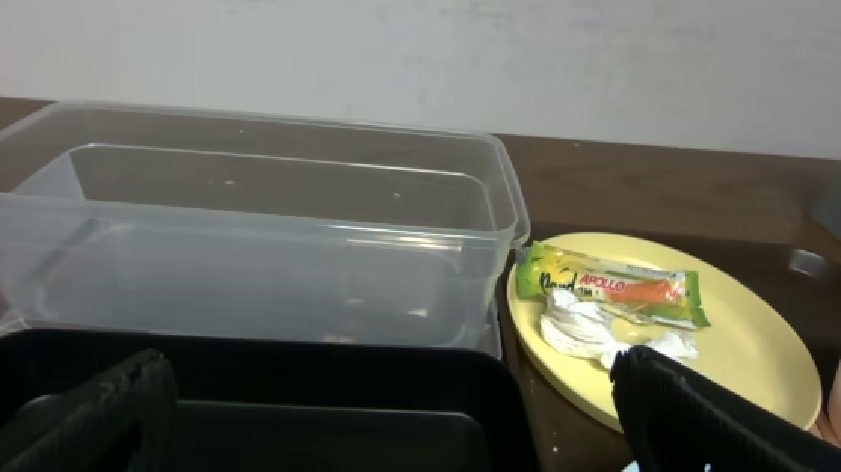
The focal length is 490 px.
### To centre the snack wrapper at pixel (651, 296) in view, should the wrist camera pan right or left?
right

### If the black tray at pixel (292, 406) were pushed sideways toward the image's middle, would it go right or left?
right

### If you were moving the yellow plate at pixel (755, 359) instead, would you move it left or right, as the camera sees it, to put it dead centre?
left

### Moving the snack wrapper at pixel (651, 296) away from the photo's centre by pulling: which side is the puller on, right or left?
right

